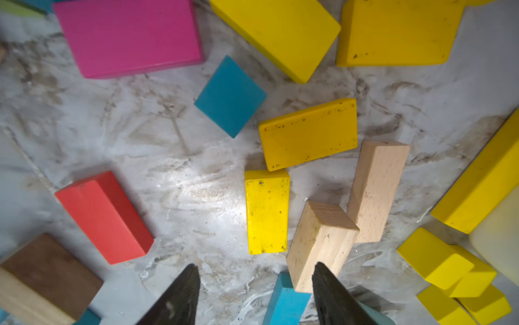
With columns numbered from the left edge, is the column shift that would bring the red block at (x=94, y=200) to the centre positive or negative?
Positive
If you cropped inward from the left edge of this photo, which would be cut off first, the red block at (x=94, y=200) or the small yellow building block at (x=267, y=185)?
The red block
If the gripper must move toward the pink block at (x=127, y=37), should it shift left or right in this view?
Left
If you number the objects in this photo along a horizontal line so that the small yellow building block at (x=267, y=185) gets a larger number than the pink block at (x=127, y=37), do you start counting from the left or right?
Left
